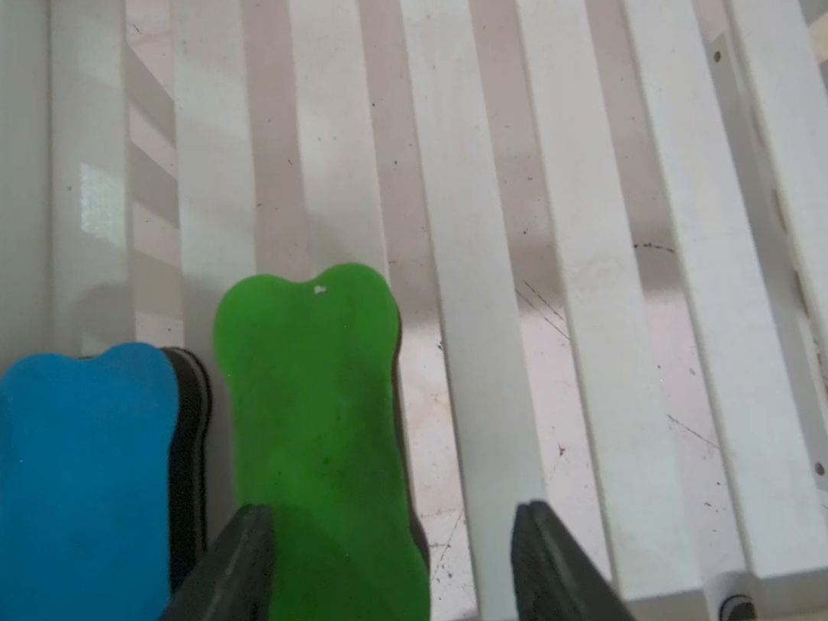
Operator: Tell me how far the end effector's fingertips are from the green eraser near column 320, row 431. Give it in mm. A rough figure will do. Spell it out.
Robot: twenty-two millimetres
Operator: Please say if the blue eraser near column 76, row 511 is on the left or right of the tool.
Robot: left
